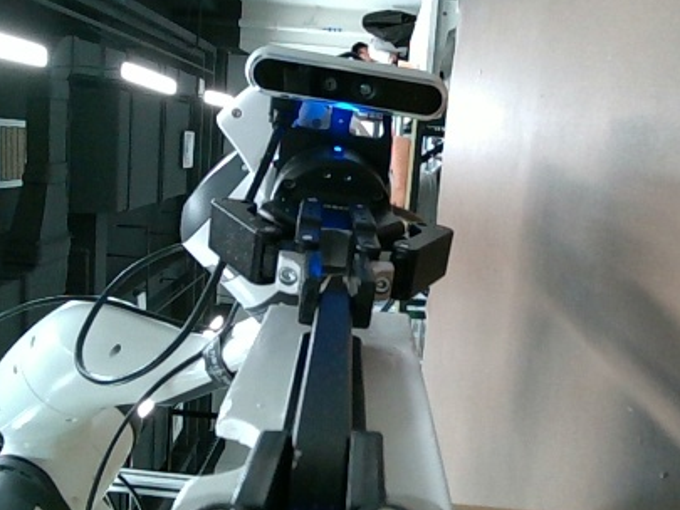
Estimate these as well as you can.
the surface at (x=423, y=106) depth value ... 337 mm.
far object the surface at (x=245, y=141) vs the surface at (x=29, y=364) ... The surface at (x=29, y=364).
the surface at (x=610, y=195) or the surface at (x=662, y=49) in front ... The surface at (x=662, y=49).
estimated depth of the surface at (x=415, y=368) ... 227 mm.
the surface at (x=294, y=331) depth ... 259 mm.
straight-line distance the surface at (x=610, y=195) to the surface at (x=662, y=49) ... 97 mm.
